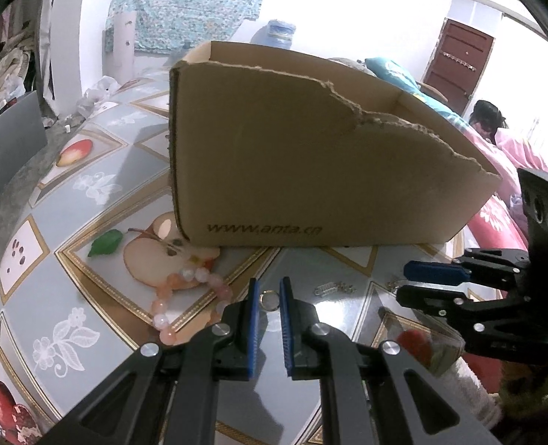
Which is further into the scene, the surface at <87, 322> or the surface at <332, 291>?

the surface at <332, 291>

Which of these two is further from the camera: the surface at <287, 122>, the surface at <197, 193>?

the surface at <197, 193>

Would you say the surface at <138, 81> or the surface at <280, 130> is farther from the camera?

the surface at <138, 81>

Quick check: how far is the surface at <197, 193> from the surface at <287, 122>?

about 5.8 centimeters

